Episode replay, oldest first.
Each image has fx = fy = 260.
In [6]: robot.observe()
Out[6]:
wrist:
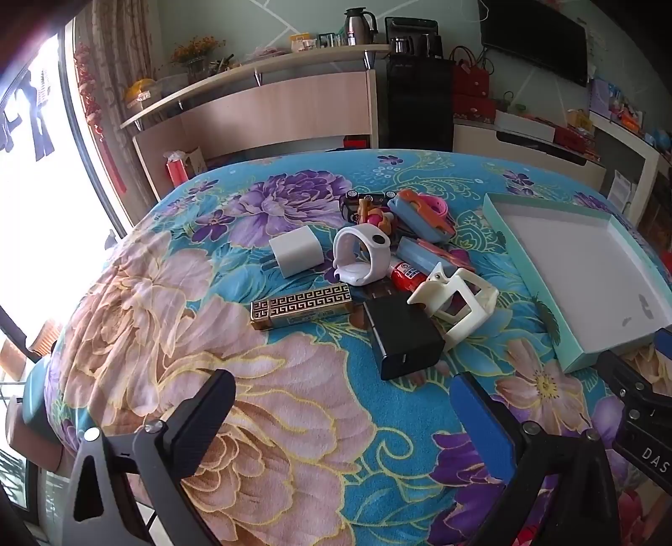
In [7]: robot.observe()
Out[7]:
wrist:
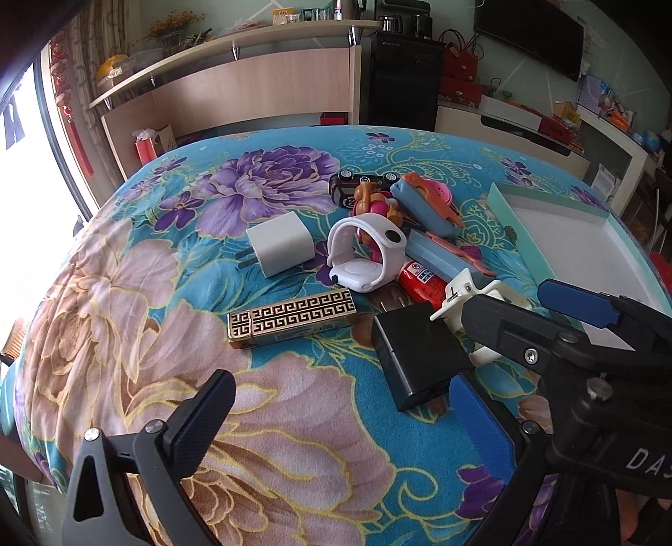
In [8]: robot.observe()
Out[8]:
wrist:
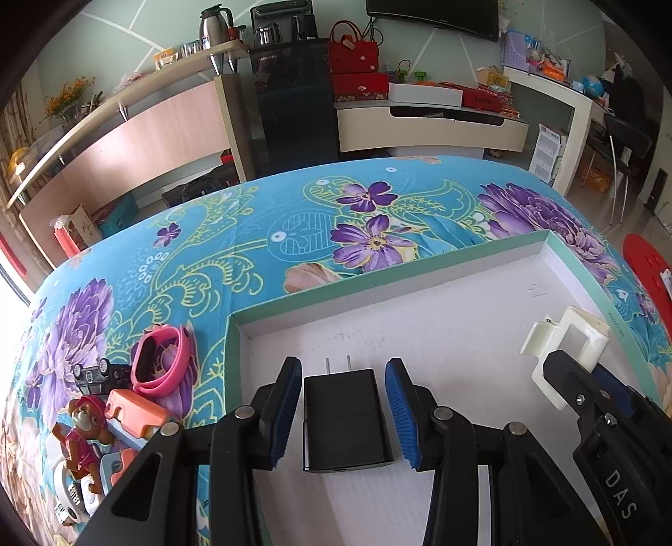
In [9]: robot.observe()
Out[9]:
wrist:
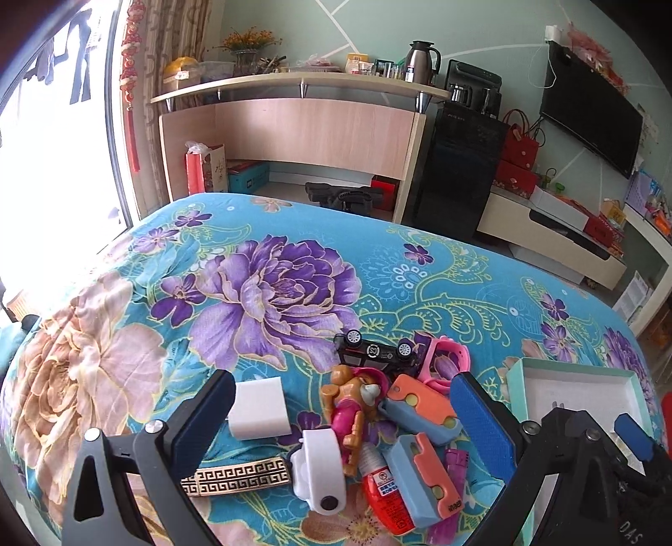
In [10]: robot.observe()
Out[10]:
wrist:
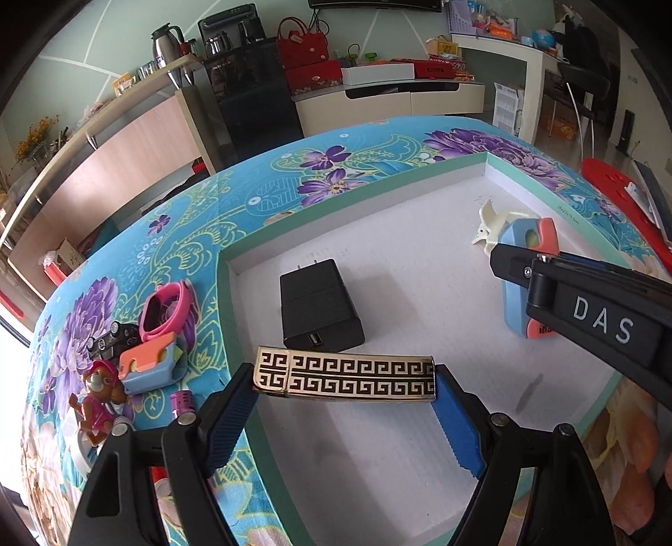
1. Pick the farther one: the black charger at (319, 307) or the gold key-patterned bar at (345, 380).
the black charger
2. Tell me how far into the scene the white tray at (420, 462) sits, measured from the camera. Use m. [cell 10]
approximately 0.109 meters
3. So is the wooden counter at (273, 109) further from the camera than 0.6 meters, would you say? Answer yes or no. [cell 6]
yes
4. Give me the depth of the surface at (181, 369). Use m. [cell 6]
approximately 0.176 meters
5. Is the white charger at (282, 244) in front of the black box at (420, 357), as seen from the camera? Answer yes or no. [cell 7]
no
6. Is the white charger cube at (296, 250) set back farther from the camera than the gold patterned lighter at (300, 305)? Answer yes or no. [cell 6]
yes
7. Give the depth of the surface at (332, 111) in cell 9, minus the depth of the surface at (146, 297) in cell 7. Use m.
0.918 meters
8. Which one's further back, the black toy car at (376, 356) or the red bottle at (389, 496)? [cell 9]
the black toy car
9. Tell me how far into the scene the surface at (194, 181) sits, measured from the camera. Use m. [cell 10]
approximately 1.015 meters
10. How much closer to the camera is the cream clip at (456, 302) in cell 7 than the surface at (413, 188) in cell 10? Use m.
0.100 meters
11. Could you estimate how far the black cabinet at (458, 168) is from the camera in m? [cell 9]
approximately 1.000 meters
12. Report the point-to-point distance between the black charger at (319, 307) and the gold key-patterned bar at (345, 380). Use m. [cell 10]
approximately 0.049 meters
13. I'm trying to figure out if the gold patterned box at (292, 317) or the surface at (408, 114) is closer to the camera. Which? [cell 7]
the gold patterned box at (292, 317)
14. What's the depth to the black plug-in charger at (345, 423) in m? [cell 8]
approximately 0.111 meters
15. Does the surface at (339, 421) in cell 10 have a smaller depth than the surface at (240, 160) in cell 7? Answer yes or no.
yes
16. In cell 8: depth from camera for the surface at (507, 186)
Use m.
approximately 0.281 meters
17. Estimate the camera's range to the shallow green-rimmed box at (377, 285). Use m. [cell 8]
approximately 0.175 meters
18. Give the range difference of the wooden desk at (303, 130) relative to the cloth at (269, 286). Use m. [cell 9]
approximately 0.917 meters
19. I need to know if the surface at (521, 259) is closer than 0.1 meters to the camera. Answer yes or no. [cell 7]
no
